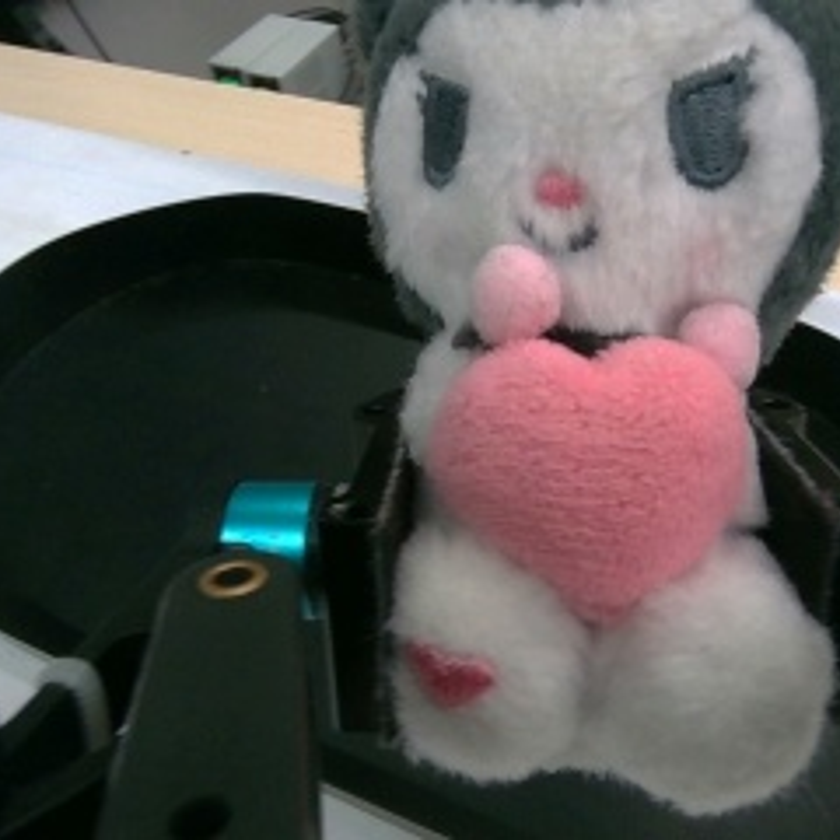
Operator: Should the camera swing right or left to carry the pink heart away from the centre of the view?
a: right
b: left
Robot: b
Operator: Is the left half of the image free of the pink heart?
a: no
b: yes
Robot: b
Operator: In a left-right mirrored copy of this photo, which side shows the tray seen at (78, 460), right or left?
a: left
b: right
Robot: b
Operator: If only the right half of the picture were kept, would the part of the tray seen at (78, 460) be cropped out?
a: yes
b: no
Robot: a
